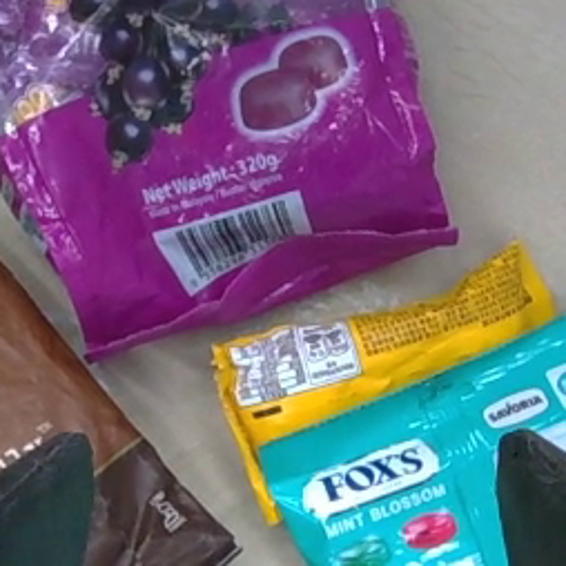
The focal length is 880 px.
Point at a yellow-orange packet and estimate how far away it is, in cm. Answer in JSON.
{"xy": [288, 377], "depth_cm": 28.5}
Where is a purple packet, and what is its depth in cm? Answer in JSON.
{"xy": [163, 30], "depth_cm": 25.1}
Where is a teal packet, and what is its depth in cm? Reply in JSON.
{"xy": [386, 498], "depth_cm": 28.5}
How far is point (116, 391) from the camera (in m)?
0.304
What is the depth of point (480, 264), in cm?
32.2
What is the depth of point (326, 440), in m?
0.286
